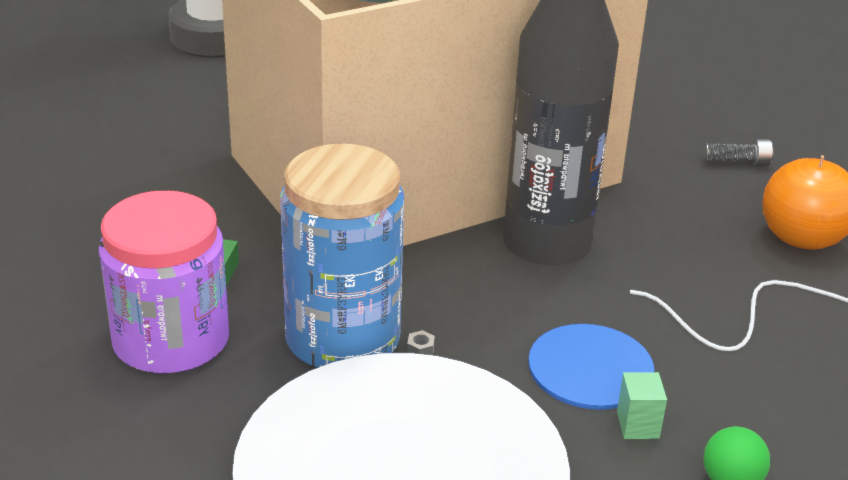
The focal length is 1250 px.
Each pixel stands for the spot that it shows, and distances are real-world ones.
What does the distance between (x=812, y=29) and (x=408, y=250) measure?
2.134 feet

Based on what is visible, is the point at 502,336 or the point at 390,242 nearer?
the point at 390,242

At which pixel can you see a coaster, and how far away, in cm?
[586, 364], 92.7 cm

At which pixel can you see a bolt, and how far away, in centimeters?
[742,152], 116.8 centimeters

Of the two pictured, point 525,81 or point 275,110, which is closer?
point 525,81

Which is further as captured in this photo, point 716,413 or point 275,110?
point 275,110

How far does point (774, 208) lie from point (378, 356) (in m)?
0.37

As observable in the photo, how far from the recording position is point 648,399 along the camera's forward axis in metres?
0.85

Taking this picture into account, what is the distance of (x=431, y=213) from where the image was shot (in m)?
1.05

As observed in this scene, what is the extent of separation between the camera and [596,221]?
1092 mm

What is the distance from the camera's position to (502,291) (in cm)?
100.4

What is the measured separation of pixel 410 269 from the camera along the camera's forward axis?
1.02 meters

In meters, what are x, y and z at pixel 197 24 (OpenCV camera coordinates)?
(-0.237, -0.225, 1.309)

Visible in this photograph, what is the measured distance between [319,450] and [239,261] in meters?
0.23

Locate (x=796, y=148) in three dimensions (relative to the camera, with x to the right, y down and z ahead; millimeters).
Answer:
(360, -88, 1209)

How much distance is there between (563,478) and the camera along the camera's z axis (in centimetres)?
80.3

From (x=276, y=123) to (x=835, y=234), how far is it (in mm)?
470

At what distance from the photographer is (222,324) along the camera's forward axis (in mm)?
914

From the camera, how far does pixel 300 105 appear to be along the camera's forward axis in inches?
38.39
